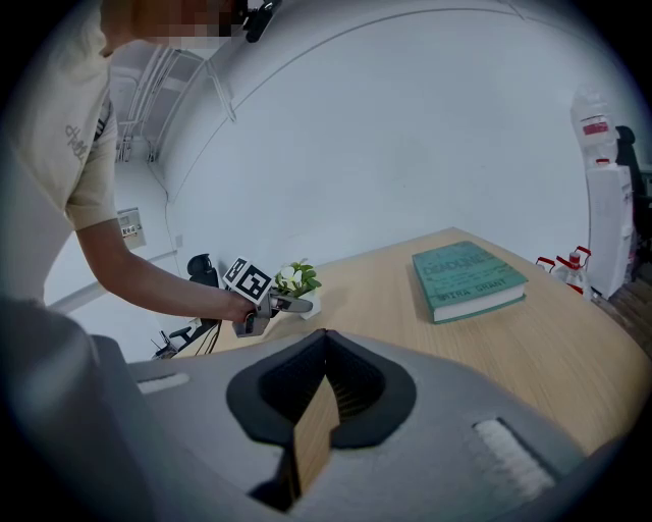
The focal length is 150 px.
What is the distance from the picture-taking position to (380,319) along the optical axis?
0.270m

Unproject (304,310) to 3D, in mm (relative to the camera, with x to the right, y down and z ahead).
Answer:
(-51, 118, 354)

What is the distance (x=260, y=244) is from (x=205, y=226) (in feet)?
2.588

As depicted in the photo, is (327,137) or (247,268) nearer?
(247,268)

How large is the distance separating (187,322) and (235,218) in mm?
1705

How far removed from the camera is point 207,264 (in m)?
1.206

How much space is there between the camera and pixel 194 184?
119.3 cm

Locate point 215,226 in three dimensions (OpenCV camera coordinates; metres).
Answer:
(-1.017, -0.313, 1.237)

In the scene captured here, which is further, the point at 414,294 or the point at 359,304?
the point at 359,304

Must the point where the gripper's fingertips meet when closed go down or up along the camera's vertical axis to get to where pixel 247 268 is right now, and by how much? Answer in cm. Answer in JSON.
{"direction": "up", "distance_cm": 3.8}

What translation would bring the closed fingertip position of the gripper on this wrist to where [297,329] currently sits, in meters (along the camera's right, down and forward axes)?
(-0.058, 0.110, 0.236)

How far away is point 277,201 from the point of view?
91.8cm

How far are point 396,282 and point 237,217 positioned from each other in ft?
3.909

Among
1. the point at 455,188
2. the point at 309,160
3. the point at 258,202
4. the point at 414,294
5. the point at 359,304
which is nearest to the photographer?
the point at 414,294

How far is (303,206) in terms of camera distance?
866 millimetres

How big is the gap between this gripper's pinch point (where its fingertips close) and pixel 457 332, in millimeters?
205

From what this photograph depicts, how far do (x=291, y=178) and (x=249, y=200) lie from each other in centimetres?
38.8

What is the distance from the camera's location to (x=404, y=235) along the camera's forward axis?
27.97 inches

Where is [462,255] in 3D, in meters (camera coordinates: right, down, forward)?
(0.304, -0.012, 0.279)

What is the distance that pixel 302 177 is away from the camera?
81.1 centimetres

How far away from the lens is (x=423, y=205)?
2.094ft

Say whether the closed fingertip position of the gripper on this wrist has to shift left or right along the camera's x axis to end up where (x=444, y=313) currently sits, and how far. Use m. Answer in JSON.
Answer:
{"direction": "right", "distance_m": 0.184}

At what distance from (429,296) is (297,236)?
0.823 meters

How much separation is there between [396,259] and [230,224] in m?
1.247

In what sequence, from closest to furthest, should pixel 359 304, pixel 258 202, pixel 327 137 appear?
pixel 359 304
pixel 327 137
pixel 258 202

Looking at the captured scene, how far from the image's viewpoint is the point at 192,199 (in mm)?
1273

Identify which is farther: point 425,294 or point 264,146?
point 264,146
